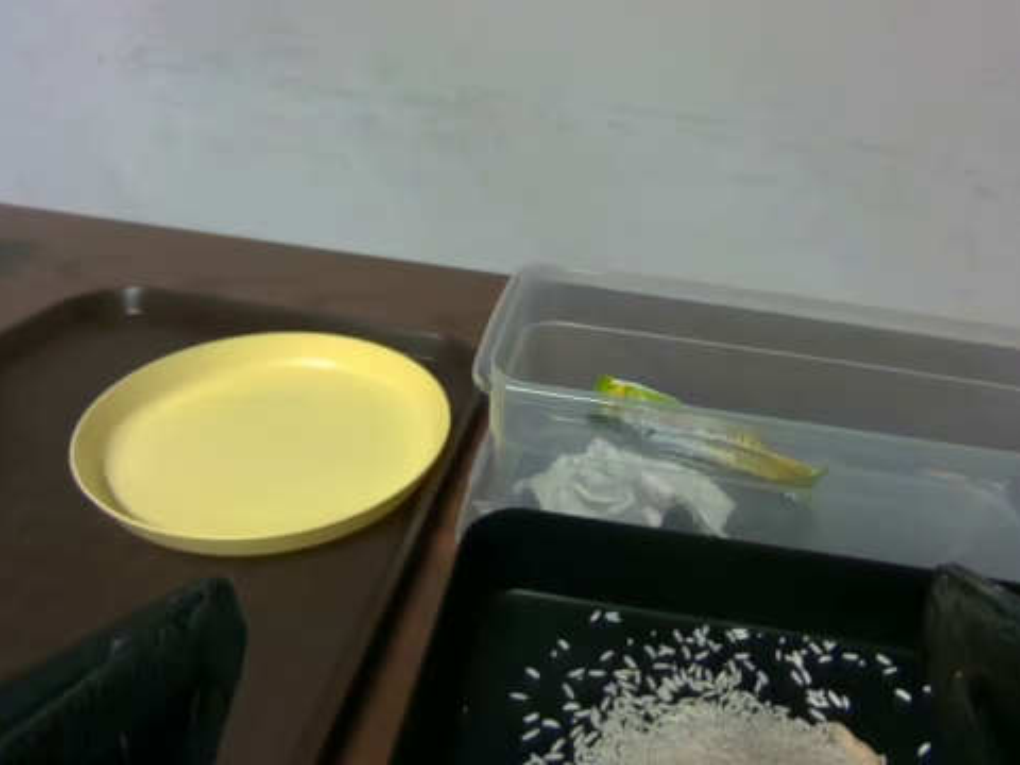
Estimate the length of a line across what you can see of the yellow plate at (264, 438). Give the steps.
Actual size ≈ 18.0 cm
Opposite edges: (73, 444), (443, 444)
Apparent size = 443 - 73 = 370 px
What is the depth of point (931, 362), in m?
0.38
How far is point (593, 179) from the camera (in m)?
0.56
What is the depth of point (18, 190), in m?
0.62
